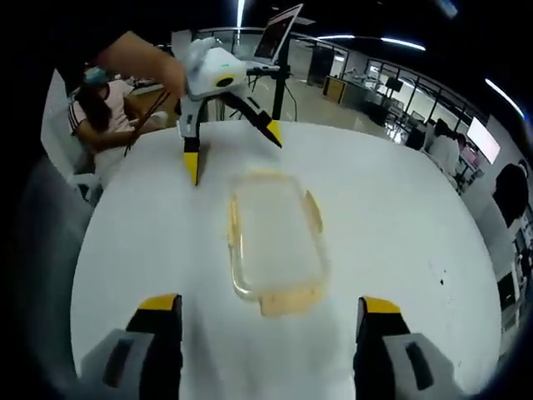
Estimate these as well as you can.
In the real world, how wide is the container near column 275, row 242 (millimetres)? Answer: Something like 115 mm.
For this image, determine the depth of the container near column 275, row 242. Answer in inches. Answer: That's 8.0 in.
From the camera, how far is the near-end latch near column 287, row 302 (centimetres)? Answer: It's roughly 15.9 cm from the lens.
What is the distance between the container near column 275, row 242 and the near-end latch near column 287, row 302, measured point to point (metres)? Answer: It comes to 0.071 m.
